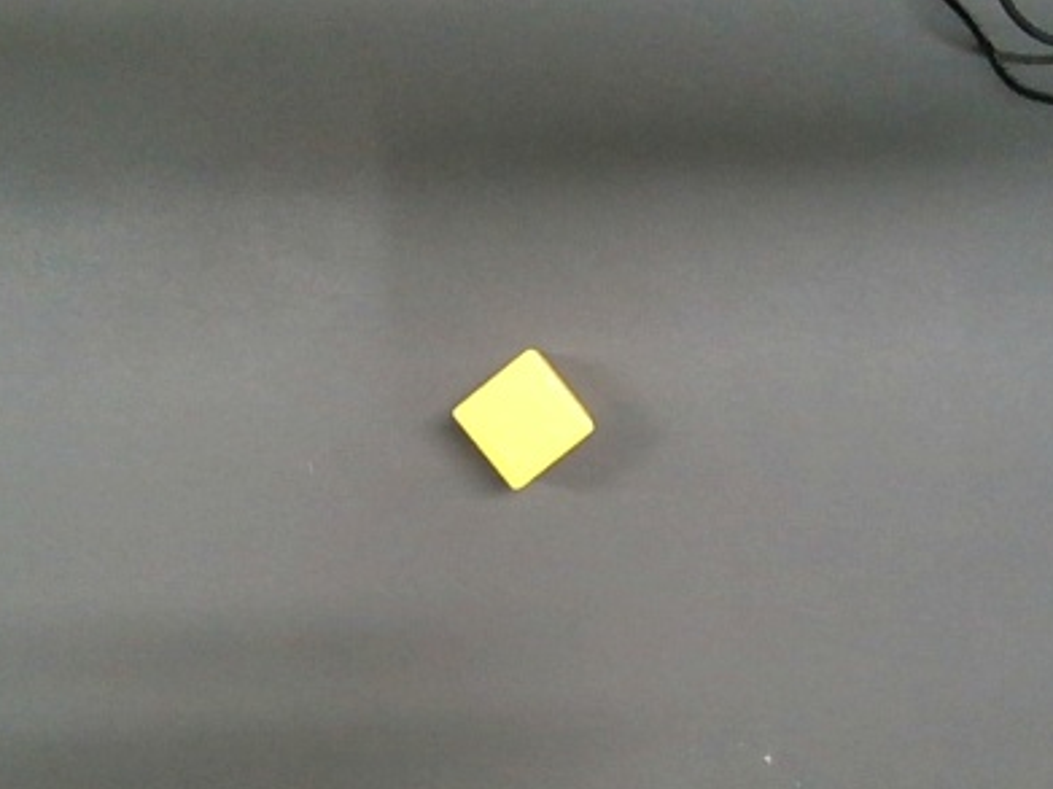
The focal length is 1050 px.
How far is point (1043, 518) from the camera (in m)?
0.553
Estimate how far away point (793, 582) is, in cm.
56.3
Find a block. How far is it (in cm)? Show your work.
Position in the image: (523, 421)
Opposite edges: (481, 455), (567, 386)
Apparent size = sqrt((567 - 481)**2 + (455 - 386)**2) = 110 px
Actual size ~ 5.3 cm
Depth = focal length * actual size / apparent size = 1050 * 5.3 / 110 = 50.6 cm
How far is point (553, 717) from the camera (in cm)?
57.9
